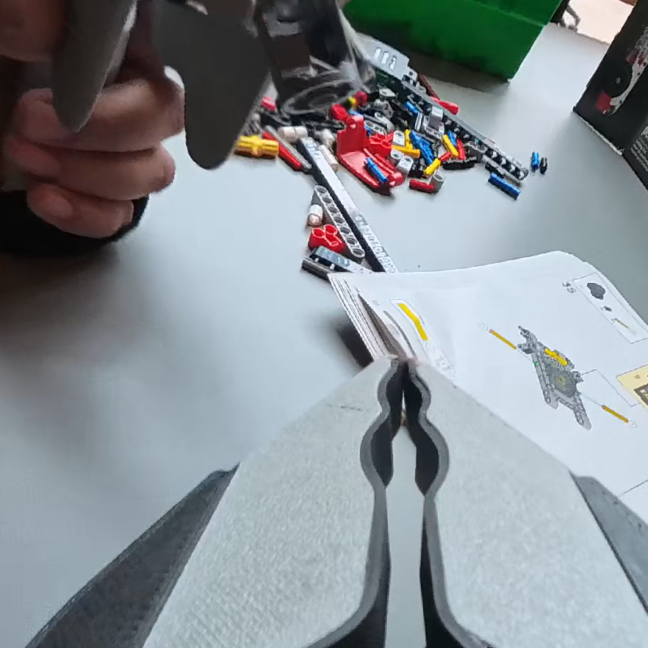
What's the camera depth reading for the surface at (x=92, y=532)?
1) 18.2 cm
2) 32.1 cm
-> 1) 18.2 cm
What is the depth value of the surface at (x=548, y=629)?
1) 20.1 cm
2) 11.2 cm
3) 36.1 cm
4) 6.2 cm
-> 4) 6.2 cm
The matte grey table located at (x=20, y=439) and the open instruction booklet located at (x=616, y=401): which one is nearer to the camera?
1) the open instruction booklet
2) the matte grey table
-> 2) the matte grey table
